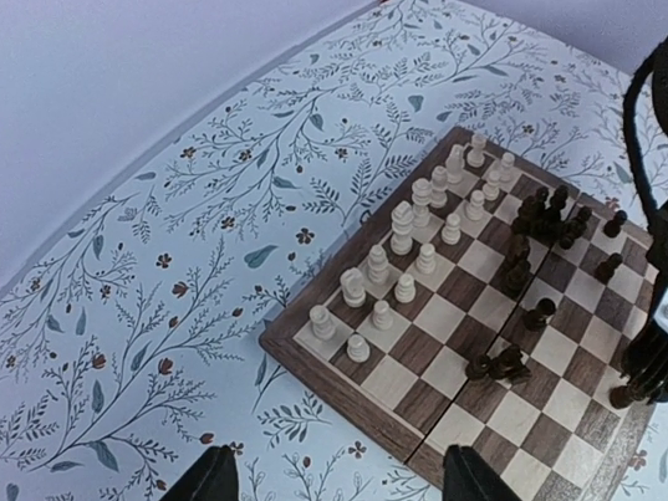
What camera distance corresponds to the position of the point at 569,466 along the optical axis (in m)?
0.236

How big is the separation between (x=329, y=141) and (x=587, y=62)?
0.400 meters

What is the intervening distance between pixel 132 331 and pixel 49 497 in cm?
18.3

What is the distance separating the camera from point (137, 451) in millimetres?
299

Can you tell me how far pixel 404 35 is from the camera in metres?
0.549

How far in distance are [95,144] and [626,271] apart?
0.567 m

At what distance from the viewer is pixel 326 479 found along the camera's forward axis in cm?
27.9

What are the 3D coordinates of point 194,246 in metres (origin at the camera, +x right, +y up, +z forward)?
(-0.135, 0.004, 0.398)

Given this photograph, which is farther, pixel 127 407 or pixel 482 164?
pixel 482 164

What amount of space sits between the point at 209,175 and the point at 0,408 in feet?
1.131

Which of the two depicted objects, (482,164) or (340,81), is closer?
(482,164)

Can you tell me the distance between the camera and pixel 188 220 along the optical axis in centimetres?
41.6

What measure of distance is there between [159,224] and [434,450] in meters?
0.338

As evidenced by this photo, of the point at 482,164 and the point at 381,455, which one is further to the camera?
the point at 482,164

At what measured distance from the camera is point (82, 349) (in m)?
0.353

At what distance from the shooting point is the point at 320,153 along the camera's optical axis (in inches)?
17.36

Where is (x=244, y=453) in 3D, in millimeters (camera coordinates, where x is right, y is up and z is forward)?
(-69, -154, 294)

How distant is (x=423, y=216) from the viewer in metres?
0.343

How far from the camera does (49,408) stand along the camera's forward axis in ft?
1.063

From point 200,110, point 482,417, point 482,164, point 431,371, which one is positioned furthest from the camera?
point 200,110

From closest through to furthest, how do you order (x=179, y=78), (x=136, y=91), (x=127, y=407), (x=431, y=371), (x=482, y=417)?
(x=482, y=417), (x=431, y=371), (x=127, y=407), (x=136, y=91), (x=179, y=78)

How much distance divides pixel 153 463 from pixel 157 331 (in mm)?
118

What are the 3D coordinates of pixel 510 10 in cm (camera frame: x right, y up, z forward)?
(29.9, 40.9, 60.0)
